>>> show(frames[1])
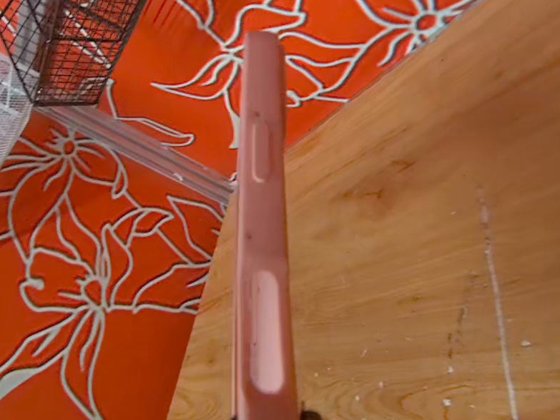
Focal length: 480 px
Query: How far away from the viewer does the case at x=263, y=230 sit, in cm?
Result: 9.9 centimeters
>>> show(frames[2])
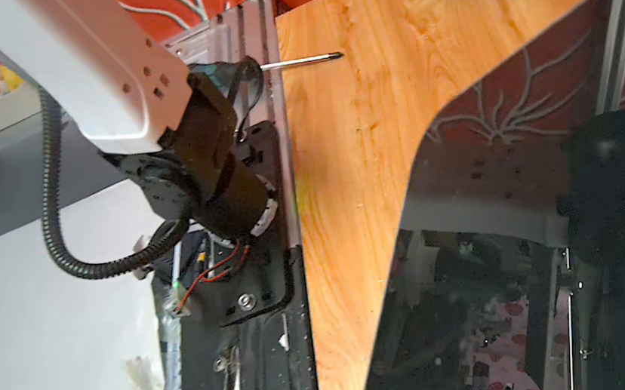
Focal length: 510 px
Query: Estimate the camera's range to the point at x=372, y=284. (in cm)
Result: 41.8 centimeters
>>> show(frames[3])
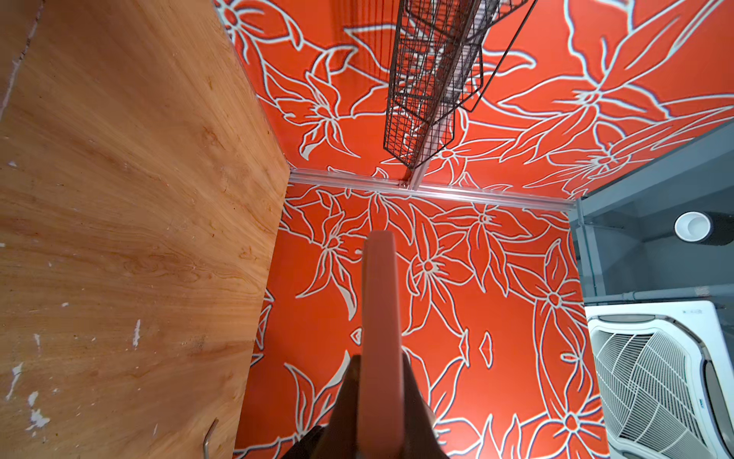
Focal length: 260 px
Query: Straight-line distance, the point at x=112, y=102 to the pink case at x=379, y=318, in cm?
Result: 32.6 centimeters
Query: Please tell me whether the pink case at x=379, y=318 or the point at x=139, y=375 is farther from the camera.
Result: the point at x=139, y=375
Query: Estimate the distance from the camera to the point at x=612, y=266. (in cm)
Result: 237.0 centimeters
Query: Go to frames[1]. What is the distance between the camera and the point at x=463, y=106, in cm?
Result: 40.6 centimeters
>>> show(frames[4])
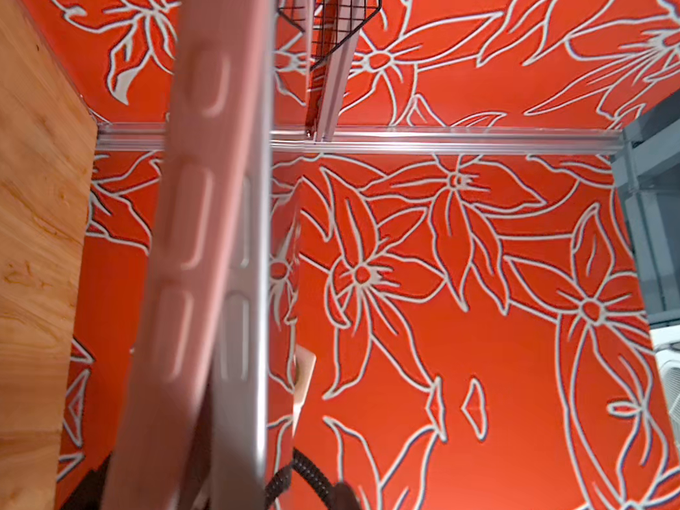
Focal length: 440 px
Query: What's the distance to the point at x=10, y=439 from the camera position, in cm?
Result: 43.3 centimeters
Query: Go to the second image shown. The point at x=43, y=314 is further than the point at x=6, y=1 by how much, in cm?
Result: 29.6 centimeters
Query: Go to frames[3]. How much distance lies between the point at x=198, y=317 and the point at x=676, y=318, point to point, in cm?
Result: 229.9 centimeters
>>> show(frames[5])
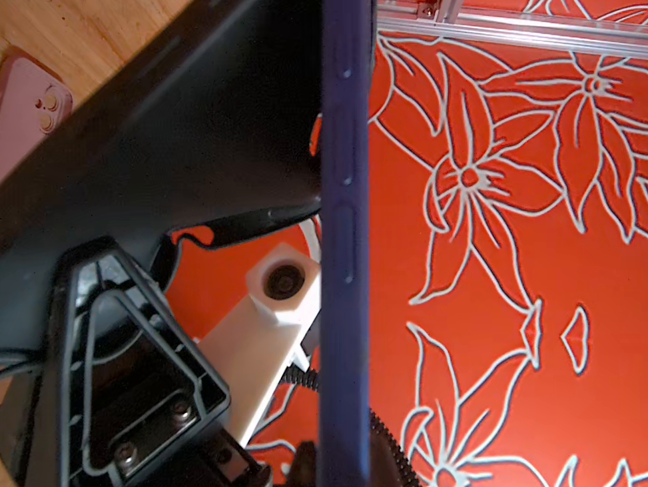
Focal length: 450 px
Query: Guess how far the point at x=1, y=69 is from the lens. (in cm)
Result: 34.3 centimeters
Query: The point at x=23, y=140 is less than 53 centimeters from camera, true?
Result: yes
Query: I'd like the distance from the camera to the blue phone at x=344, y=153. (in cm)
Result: 6.9 centimeters
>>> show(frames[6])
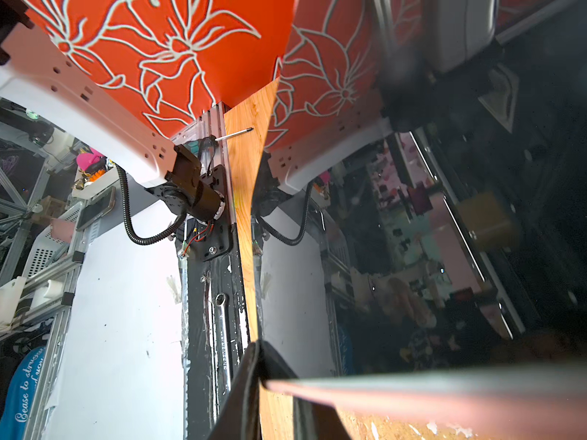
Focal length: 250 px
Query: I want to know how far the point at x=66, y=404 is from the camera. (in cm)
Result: 47.3 centimeters
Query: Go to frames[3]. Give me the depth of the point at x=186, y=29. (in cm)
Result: 32.5 centimeters
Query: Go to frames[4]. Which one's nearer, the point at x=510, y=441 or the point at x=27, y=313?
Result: the point at x=27, y=313
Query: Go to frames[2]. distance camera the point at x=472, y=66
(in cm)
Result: 47.7 centimeters
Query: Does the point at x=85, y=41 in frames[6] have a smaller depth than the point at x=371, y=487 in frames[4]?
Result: yes
